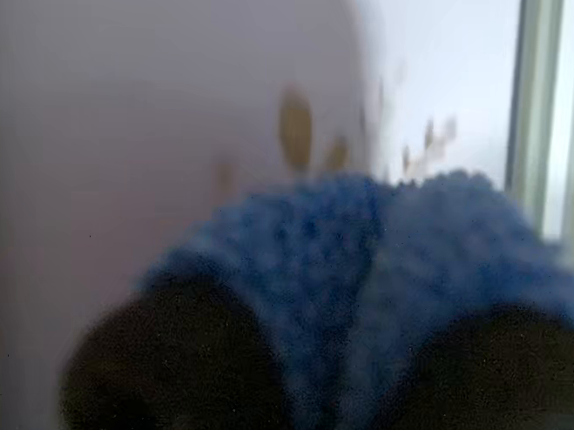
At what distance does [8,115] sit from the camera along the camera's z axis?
0.074 meters

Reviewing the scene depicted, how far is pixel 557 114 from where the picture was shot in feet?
0.411

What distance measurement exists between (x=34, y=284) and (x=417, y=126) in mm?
69

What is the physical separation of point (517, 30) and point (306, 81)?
0.175 feet

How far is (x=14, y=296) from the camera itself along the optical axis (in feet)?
0.268

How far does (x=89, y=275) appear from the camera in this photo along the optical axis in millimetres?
86

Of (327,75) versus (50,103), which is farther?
(327,75)

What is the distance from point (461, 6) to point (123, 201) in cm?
7.0

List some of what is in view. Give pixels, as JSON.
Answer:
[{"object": "cloth", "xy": [354, 251]}]

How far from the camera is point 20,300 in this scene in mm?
82

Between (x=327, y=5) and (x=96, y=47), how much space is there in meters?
0.037

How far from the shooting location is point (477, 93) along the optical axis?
11.6 cm

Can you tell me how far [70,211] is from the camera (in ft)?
0.267

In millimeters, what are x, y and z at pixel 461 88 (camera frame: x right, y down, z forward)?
(35, -24, 113)

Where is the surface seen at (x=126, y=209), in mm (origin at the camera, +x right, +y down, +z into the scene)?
(-22, -1, 85)

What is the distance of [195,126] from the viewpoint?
8.7cm
